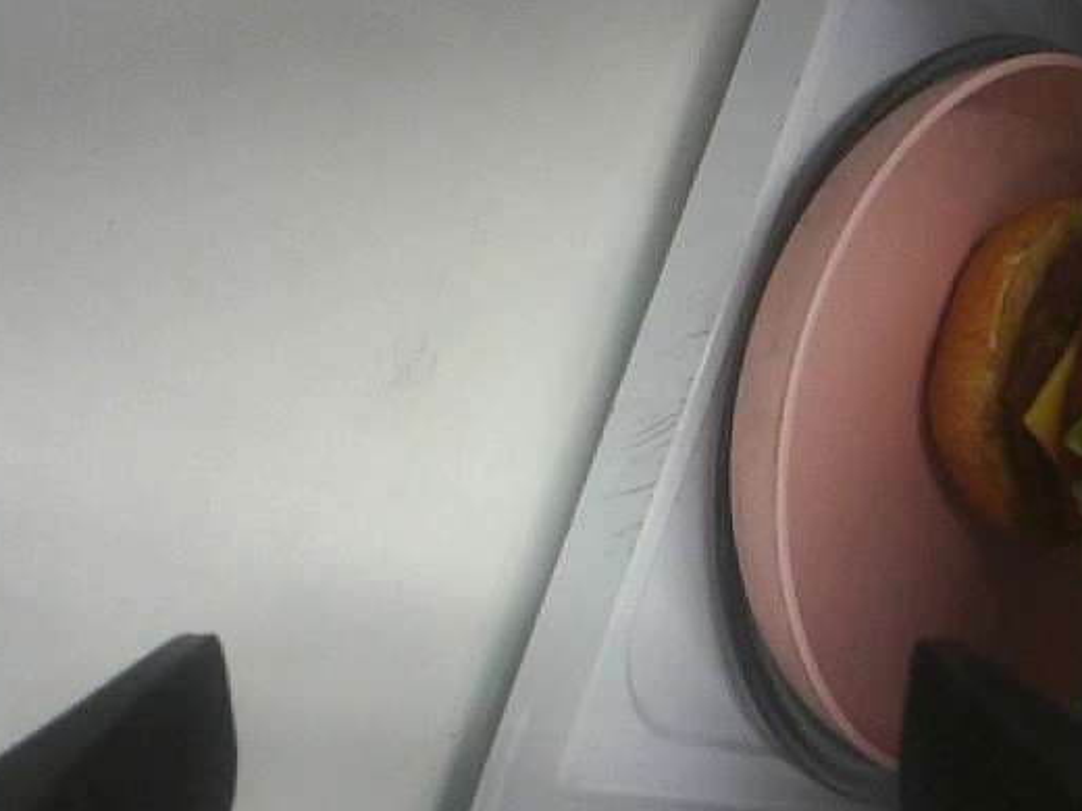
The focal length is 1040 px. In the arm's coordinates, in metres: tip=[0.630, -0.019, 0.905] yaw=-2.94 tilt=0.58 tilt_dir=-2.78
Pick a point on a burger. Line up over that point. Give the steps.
Burger: pixel (1080, 391)
Where the gripper would land: (195, 420)
Error right in the picture: about 0.203 m
Error up in the picture: about 0.002 m
Picture right, in the arm's axes = (cos(yaw), sin(yaw)) = (cos(-2.94), sin(-2.94)) = (-0.980, -0.200)
Picture up, in the arm's axes = (-sin(yaw), cos(yaw)) = (0.200, -0.980)
Move = error right * picture right + error up * picture up = 0.203 * (-0.980, -0.200) + 0.002 * (0.200, -0.980) = (-0.199, -0.043) m
New position = tip + move = (0.630, -0.019) + (-0.199, -0.043) = (0.431, -0.062) m
Distance to move = sqrt((-0.199)^2 + (-0.043)^2) = 0.204 m
Lined up to begin with (within 0.02 m)? 0.204 >= 0.02, so no
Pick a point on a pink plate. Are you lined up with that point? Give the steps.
Pink plate: pixel (864, 562)
Where the gripper would land: (195, 420)
Error right in the picture: about 0.177 m
Error up in the picture: about -0.056 m
Picture right, in the arm's axes = (cos(yaw), sin(yaw)) = (cos(-2.94), sin(-2.94)) = (-0.980, -0.200)
Picture up, in the arm's axes = (-sin(yaw), cos(yaw)) = (0.200, -0.980)
Move = error right * picture right + error up * picture up = 0.177 * (-0.980, -0.200) + (-0.056) * (0.200, -0.980) = (-0.185, 0.019) m
New position = tip + move = (0.630, -0.019) + (-0.185, 0.019) = (0.445, 0.000) m
Distance to move = sqrt((-0.185)^2 + 0.019^2) = 0.186 m
Lined up (within 0.02 m)? 0.186 >= 0.02, so no
